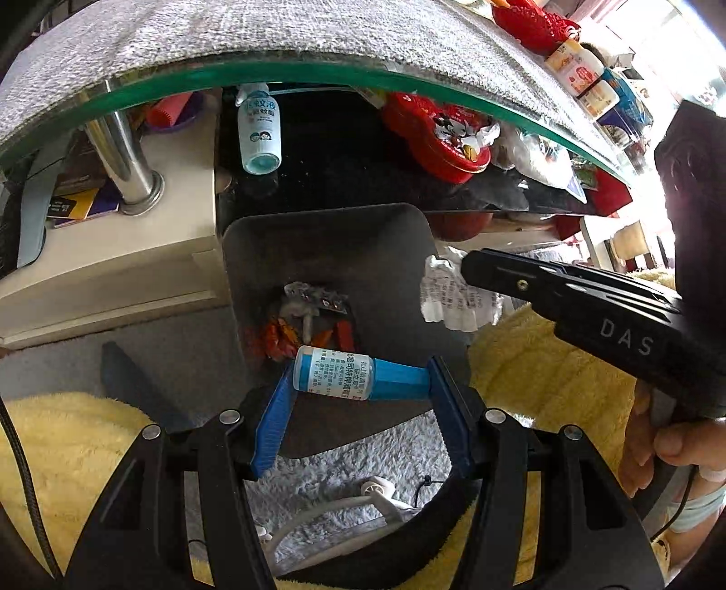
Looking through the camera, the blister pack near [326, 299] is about 21.7 cm away.
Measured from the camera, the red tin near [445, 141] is 28.7 cm away.
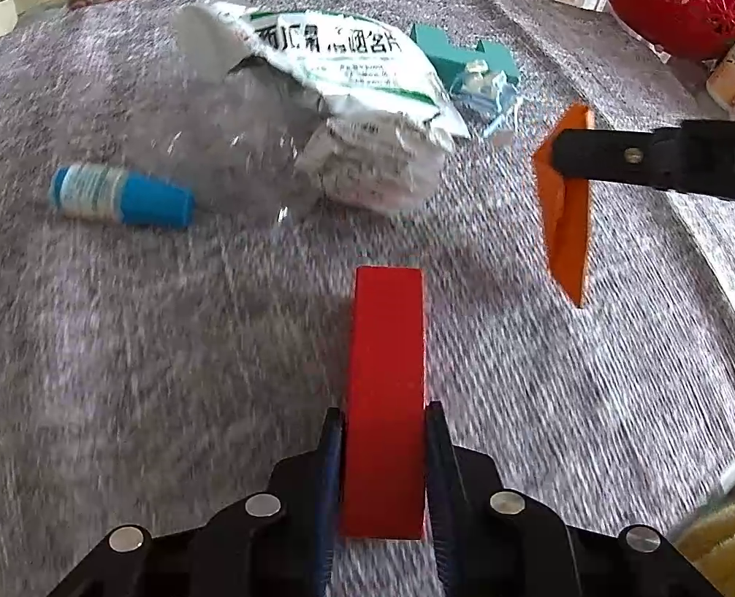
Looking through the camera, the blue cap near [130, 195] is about 13.8 cm away.
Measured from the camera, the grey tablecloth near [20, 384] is 11.2 cm away.
